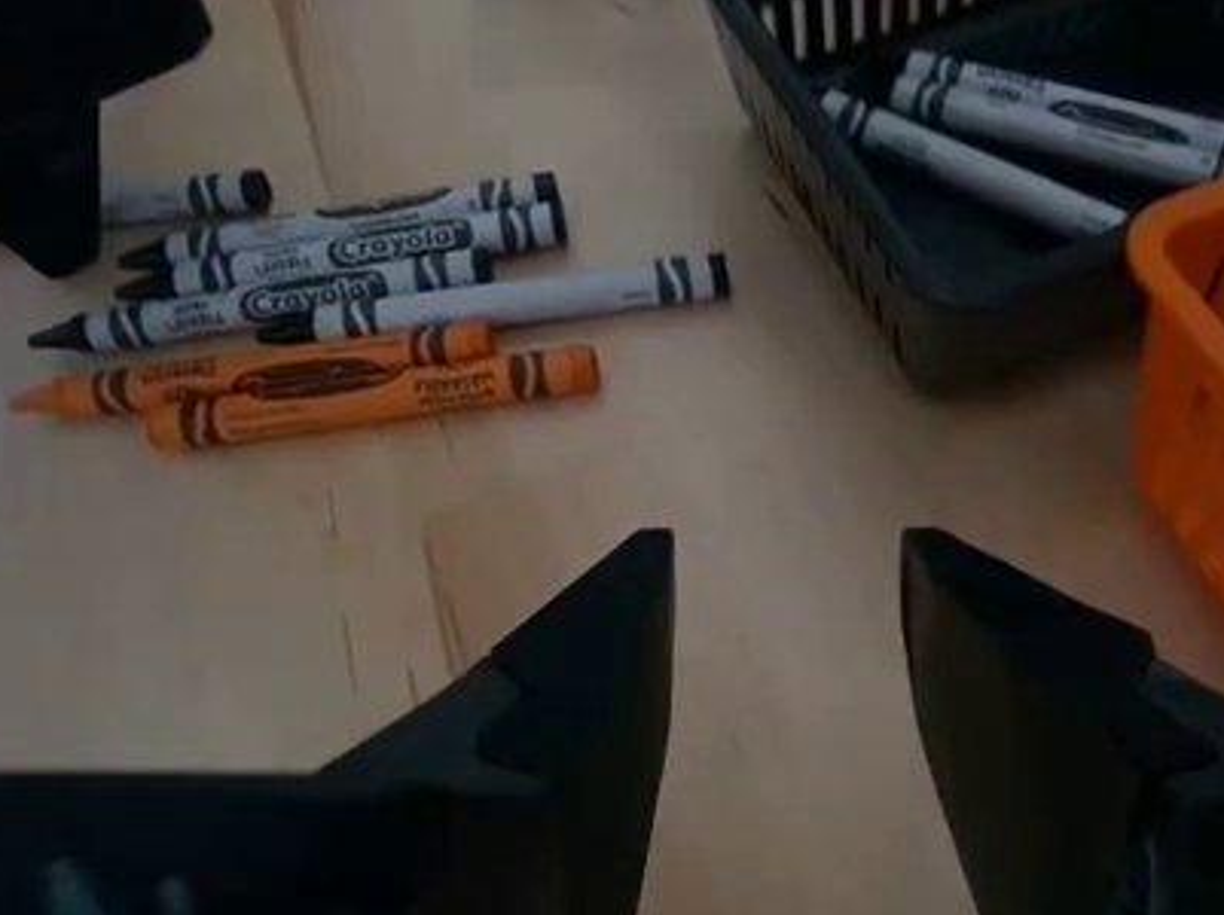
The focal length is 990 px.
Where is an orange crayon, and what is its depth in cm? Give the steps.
Location: (538, 376)
Edges: (147, 432), (597, 367)
Size in the image = √((597 − 147)² + (432 − 367)²) = 455 px
Actual size ≈ 8.3 cm
Depth = focal length × actual size ÷ size in the image = 990 × 8.3 ÷ 455 = 18.1 cm
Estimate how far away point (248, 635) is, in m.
0.165
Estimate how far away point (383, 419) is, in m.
0.181
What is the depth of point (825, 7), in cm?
20.6
